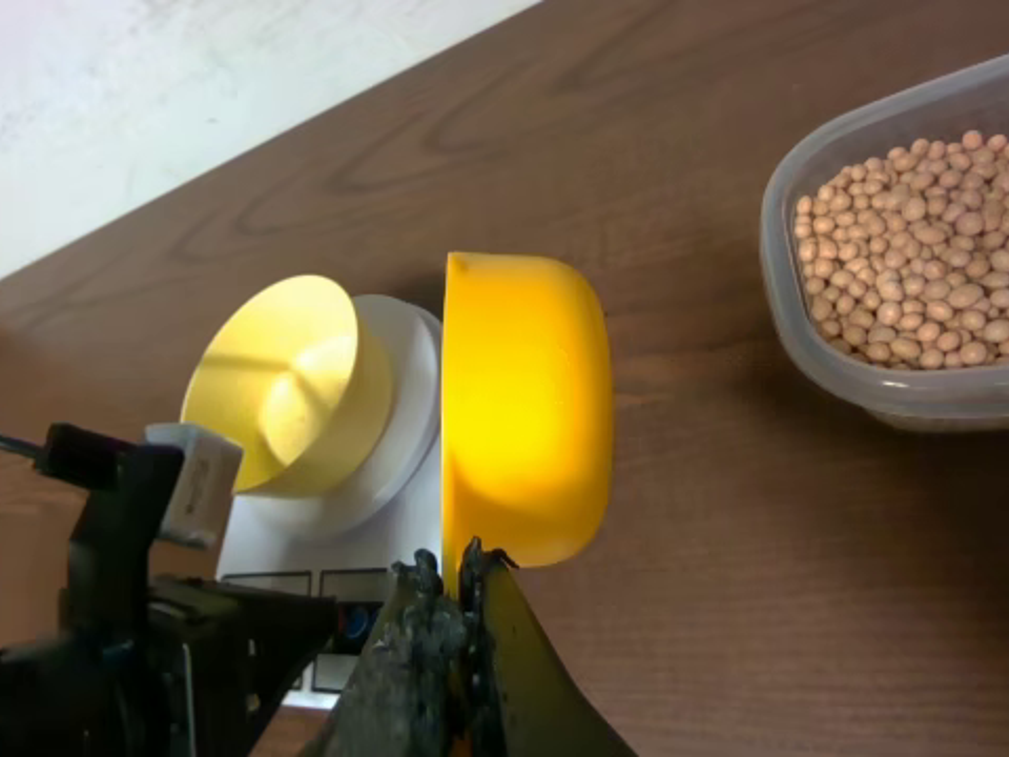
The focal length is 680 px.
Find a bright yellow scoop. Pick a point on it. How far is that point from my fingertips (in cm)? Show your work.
Where the fingertips would meet: at (431, 625), depth: about 9.5 cm
Bright yellow scoop: at (526, 442), depth: about 10.8 cm
Ahead = object depth - fingertip depth = 10.8 - 9.5 = 1.3 cm
Right of the fingertips: about 1.5 cm
Down from the fingertips: about -2.4 cm
Straight-line distance = sqrt(ahead^2 + right^2 + down^2) = sqrt(1.3^2 + 1.5^2 + (-2.4)^2) = 3.1 cm
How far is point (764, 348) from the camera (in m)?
0.30
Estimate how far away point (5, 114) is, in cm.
65.3
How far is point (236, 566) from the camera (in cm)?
37.7
